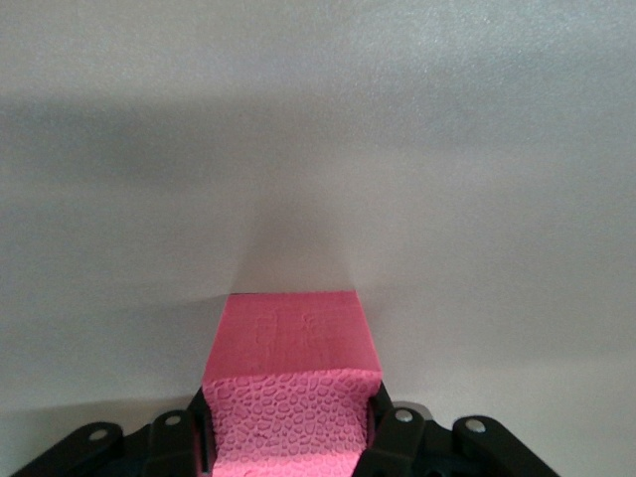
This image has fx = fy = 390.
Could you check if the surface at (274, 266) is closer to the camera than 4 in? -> No.
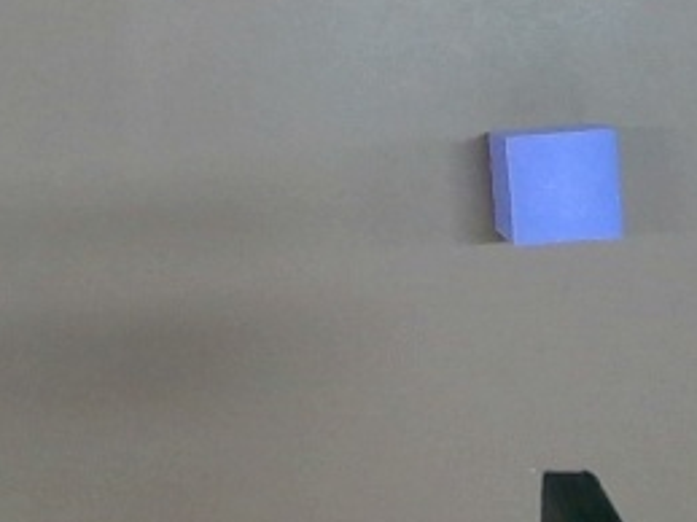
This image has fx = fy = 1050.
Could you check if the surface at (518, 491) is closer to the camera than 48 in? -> Yes.
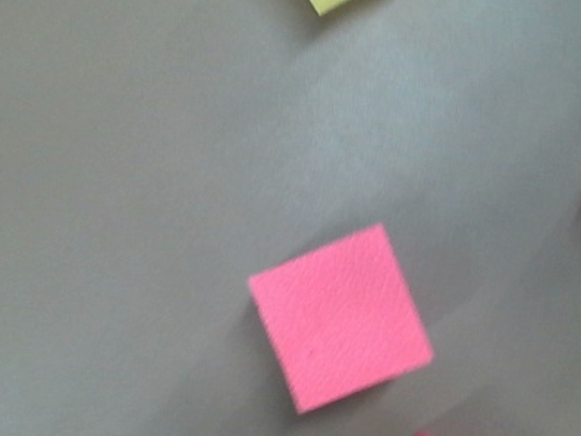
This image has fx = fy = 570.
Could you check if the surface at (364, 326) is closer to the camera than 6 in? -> No.
